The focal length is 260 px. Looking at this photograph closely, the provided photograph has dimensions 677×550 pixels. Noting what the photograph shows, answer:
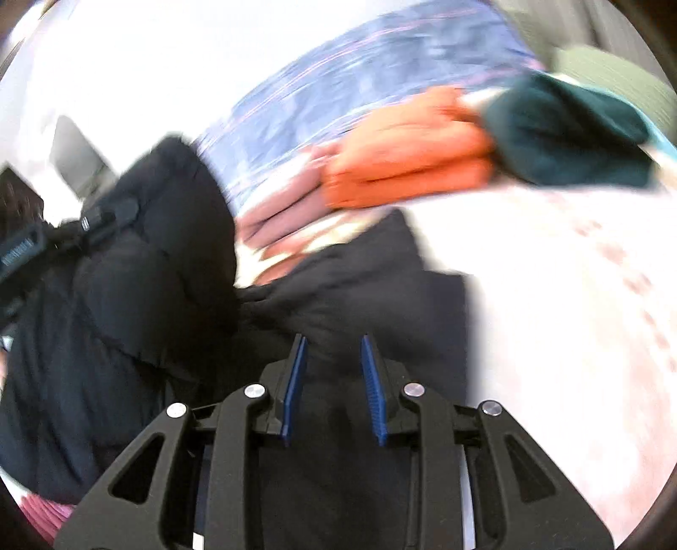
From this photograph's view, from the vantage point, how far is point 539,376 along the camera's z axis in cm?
11.1

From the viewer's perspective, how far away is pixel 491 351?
14.1 cm

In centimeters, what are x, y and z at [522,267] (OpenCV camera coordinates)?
(14.1, -0.7, 15.9)

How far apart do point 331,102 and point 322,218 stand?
2.344 ft

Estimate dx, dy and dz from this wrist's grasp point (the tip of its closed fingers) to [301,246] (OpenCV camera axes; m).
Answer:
(-0.049, -0.080, 0.242)

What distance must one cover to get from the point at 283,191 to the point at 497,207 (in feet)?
1.06

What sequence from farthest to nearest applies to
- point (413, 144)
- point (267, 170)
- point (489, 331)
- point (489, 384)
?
point (267, 170), point (413, 144), point (489, 331), point (489, 384)

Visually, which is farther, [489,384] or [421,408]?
[489,384]

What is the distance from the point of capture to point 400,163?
287 mm

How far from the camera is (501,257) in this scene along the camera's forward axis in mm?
176

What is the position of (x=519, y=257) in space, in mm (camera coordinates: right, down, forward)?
(144, -15, 166)

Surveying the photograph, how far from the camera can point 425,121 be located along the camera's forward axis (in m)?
0.27

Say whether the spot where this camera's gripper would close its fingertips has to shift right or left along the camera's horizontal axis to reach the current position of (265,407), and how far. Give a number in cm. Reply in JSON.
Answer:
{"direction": "left", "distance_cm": 2.3}

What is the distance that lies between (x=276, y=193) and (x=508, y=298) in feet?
1.23

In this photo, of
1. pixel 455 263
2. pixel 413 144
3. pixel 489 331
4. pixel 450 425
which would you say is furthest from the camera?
pixel 413 144

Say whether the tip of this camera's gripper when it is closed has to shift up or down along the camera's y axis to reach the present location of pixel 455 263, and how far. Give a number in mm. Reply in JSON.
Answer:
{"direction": "up", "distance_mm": 47}

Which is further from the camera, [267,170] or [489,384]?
[267,170]

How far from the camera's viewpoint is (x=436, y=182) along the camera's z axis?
0.27 m

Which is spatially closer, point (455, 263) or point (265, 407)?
point (265, 407)

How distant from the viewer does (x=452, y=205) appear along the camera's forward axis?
24.7cm

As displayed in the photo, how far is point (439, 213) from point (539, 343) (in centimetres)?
16.7

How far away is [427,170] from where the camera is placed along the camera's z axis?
0.913 feet

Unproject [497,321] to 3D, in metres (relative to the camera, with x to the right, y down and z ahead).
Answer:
(0.110, 0.031, 0.150)

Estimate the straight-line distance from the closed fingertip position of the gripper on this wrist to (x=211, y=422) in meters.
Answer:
0.08

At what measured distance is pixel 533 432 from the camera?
94 millimetres

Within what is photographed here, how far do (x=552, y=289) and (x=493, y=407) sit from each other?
0.423ft

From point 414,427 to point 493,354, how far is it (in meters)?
0.11
